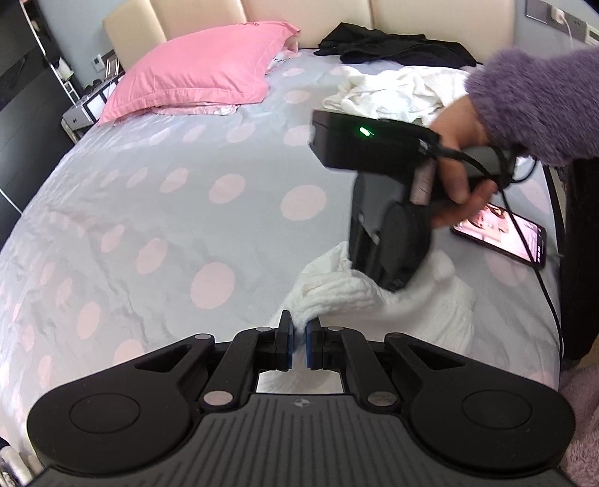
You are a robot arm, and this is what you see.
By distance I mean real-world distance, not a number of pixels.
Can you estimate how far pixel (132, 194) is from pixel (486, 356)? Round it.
70 centimetres
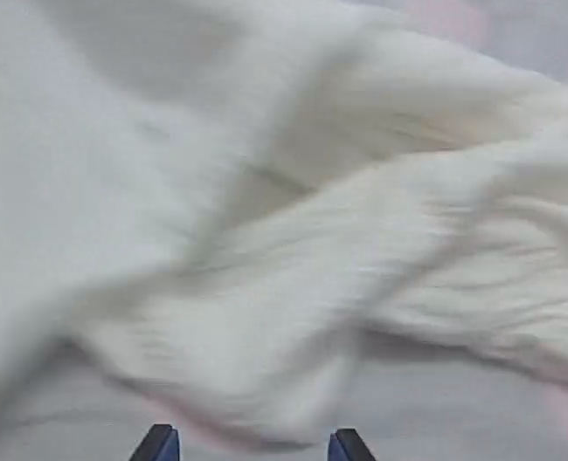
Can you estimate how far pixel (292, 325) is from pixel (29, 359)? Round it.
11 centimetres
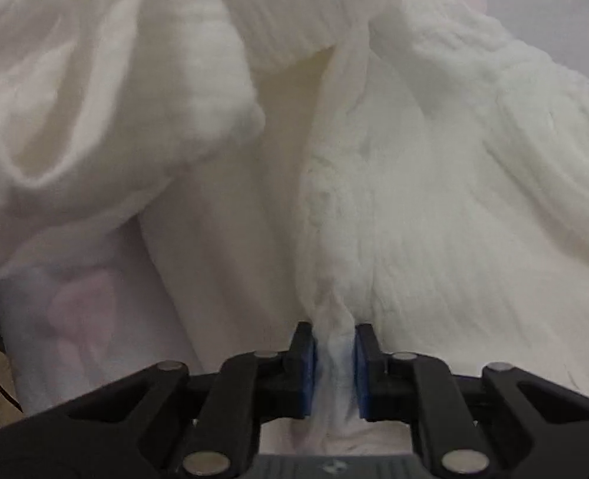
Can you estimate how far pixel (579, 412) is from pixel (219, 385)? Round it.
7 centimetres
